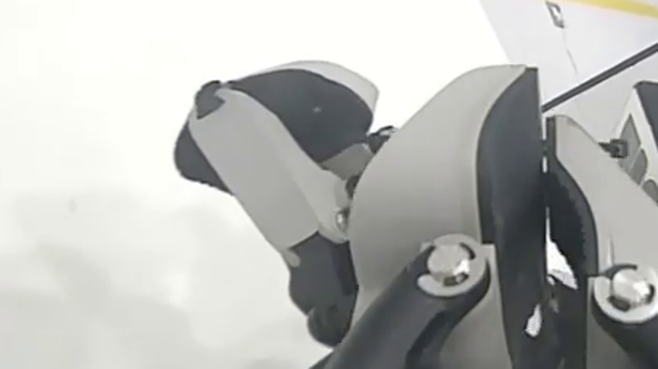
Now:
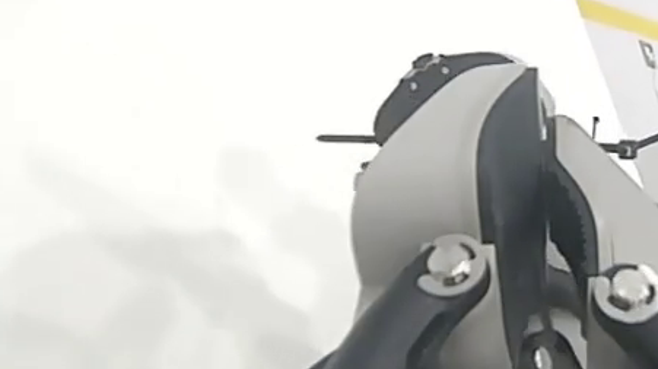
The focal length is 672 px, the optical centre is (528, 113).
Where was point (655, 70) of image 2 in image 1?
[565, 30]
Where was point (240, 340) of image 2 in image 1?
[117, 358]
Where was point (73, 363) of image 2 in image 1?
out of view
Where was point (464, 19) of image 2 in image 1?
out of view
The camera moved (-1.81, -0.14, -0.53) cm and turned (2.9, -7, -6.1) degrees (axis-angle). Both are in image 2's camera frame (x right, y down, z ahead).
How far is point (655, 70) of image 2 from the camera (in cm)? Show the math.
Match in image 1: (565, 30)
Lens distortion: small
Without the rotation = (565, 30) rotated by (-2.9, 7, 6.1) degrees = (655, 72)
Disparity in y = 72 - 70 = 2 px, too small to triangulate
Estimated depth ~ 235.1 cm
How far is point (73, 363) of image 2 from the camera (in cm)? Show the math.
Match in image 1: out of view, so can't triangulate
Estimated depth ~ 22.7 cm
